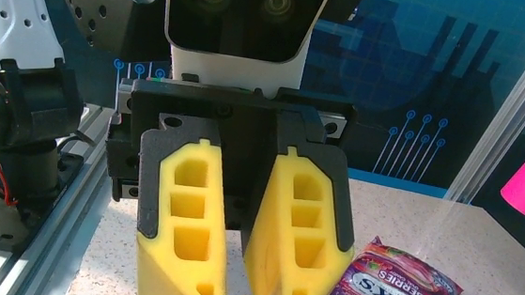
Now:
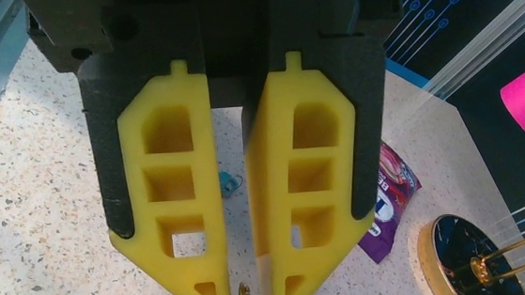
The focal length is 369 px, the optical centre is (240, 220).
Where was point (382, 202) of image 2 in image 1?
out of view
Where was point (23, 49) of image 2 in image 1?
[92, 236]
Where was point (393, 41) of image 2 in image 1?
[401, 165]
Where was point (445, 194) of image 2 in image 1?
[494, 294]
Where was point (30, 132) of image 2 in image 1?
out of view
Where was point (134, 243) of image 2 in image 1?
moved
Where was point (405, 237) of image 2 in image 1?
out of view
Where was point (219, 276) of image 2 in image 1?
moved
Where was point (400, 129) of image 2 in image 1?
[428, 239]
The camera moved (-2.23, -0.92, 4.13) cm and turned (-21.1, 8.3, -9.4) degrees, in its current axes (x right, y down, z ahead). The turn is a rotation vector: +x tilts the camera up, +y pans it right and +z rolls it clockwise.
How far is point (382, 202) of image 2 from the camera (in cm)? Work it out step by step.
Same point in image 1: out of view, so can't triangulate
Depth ≈ 38.6 cm
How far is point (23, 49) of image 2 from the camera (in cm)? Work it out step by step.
Same point in image 1: (92, 236)
Lens distortion: small
Without the rotation = (92, 236) rotated by (21.1, -8.3, 9.4) degrees = (23, 58)
Shift in y = 58 − 49 = 9 px, too small to triangulate
Depth ≈ 31.8 cm
